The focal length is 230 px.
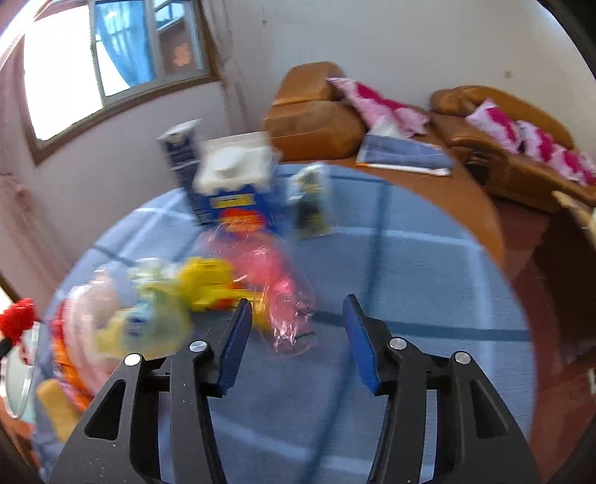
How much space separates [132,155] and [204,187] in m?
1.470

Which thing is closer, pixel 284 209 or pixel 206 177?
pixel 206 177

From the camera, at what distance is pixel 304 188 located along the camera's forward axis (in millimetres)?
284

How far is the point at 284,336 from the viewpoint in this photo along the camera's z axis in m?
0.159

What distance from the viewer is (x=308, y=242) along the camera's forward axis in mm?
237

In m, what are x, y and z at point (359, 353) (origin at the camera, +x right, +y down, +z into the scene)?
(0.026, 0.045, 0.084)

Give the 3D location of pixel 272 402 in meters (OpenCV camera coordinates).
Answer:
(-0.015, 0.106, 0.127)

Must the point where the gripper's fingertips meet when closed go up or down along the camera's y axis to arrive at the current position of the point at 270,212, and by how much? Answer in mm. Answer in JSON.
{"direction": "up", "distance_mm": 69}

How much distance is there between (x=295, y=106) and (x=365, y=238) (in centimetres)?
97.5

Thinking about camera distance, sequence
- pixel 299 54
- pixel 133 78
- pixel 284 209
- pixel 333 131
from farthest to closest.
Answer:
pixel 299 54 > pixel 133 78 > pixel 333 131 > pixel 284 209

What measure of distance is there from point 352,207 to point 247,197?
123 mm

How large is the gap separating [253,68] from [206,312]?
2534 mm

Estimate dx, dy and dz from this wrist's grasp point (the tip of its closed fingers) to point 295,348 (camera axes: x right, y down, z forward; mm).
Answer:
(-1, 39, 27)

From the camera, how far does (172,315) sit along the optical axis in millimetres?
155

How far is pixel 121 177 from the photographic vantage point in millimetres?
1111

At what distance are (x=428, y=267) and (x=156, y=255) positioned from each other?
1.008 feet

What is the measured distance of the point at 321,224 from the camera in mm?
240

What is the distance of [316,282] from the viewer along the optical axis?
0.199m

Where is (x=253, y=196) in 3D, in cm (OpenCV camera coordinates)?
(-3.9, -4.6, 21.5)

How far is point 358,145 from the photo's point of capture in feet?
3.231

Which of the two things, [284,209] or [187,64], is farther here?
[187,64]

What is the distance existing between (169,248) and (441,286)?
303 millimetres

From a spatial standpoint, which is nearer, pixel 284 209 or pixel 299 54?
pixel 284 209

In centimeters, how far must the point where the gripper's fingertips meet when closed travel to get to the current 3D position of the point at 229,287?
7.3

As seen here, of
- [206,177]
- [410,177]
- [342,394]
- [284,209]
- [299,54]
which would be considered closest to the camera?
[342,394]

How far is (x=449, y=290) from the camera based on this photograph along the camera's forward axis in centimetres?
16.2

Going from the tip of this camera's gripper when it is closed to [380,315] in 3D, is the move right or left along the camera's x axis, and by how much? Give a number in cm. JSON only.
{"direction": "right", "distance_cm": 6.5}
